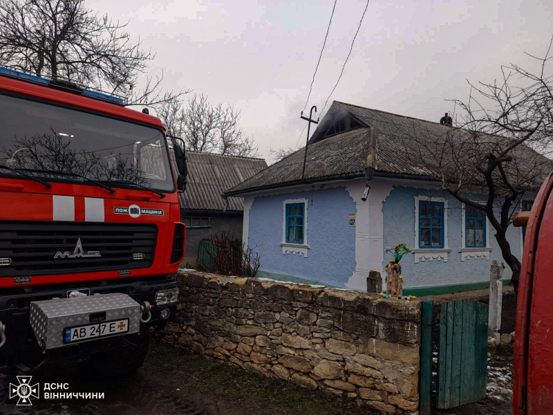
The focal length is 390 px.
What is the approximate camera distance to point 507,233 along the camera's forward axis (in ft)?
37.5

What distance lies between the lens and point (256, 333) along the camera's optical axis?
4.71 metres

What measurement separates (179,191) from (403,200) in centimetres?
608

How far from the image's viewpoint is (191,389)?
432 centimetres

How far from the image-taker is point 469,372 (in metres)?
3.94

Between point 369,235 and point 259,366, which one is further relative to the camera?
point 369,235

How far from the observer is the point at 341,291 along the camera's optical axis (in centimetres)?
421

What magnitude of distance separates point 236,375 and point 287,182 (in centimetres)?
634

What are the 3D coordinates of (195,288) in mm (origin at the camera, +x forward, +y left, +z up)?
(5480, 1136, -1136)

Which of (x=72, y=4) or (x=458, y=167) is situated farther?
(x=72, y=4)

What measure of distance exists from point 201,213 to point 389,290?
1085cm

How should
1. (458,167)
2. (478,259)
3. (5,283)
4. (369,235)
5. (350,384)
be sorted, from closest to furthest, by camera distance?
(5,283) < (350,384) < (458,167) < (369,235) < (478,259)

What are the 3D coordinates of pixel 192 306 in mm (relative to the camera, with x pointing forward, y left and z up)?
(5527, 1185, -1390)

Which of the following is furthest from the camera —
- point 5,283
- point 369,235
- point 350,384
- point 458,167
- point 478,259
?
point 478,259

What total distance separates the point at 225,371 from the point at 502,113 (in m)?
5.08

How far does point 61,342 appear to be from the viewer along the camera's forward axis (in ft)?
10.3

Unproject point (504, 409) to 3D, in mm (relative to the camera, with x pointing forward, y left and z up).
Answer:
(3842, -2240, -1983)

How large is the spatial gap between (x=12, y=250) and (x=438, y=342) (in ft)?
12.8

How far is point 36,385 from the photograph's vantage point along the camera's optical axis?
4.32m

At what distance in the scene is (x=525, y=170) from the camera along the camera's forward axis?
704 centimetres

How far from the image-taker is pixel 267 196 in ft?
40.4

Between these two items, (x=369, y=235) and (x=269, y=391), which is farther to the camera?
(x=369, y=235)

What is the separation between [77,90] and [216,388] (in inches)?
141
